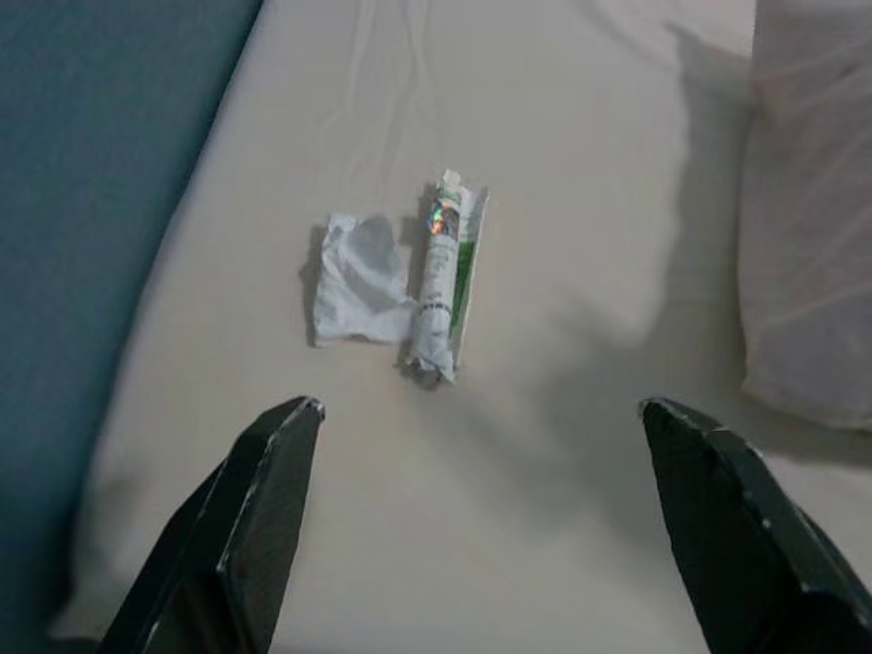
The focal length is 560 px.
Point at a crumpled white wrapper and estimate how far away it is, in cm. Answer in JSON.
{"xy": [354, 281], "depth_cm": 32.7}
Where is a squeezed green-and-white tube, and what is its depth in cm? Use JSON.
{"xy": [444, 289], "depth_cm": 32.8}
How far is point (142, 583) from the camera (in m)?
0.066
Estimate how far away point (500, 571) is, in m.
0.250
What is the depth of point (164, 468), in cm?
26.5
